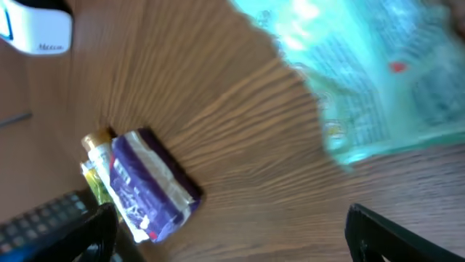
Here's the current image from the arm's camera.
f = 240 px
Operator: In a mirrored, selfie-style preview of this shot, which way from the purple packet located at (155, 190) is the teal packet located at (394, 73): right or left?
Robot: Left
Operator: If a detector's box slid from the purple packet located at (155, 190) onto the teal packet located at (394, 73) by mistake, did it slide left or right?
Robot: Right
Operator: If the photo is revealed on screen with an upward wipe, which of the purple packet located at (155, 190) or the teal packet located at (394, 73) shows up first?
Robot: The purple packet
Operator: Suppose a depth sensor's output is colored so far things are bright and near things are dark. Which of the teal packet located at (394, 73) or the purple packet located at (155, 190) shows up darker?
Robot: The teal packet
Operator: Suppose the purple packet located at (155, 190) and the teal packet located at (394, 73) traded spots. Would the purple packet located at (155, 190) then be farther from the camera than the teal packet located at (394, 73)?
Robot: No
